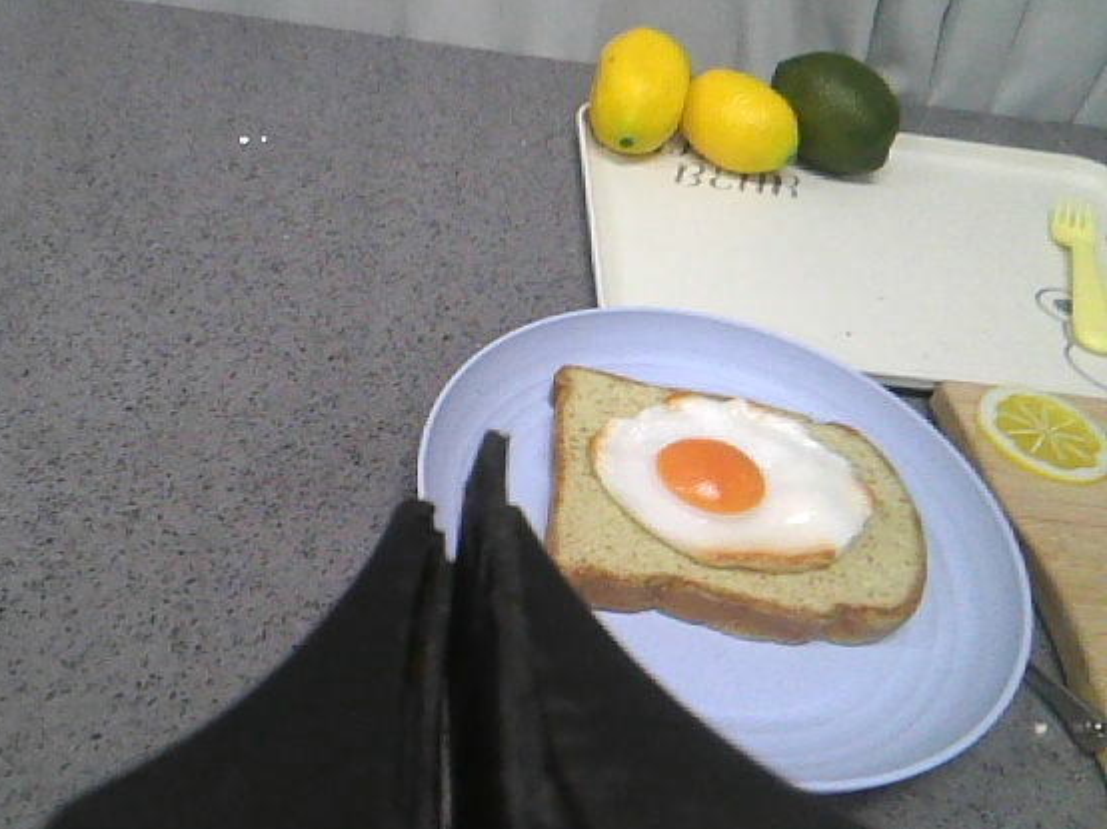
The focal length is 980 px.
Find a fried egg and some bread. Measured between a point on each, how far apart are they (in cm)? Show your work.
Fried egg: pixel (728, 476), depth ≈ 36.8 cm
Bread: pixel (856, 600), depth ≈ 35.1 cm
Offset in the image plane ≈ 5.8 cm
Depth offset = 36.8 - 35.1 = 1.7 cm
Distance = √(offset in the image plane² + depth offset²) = √(5.8² + 1.7²) = 6.0 cm
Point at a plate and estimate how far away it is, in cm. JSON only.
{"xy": [838, 716], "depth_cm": 33.7}
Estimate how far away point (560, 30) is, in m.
0.727
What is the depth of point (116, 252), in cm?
49.0
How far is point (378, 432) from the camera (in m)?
0.417
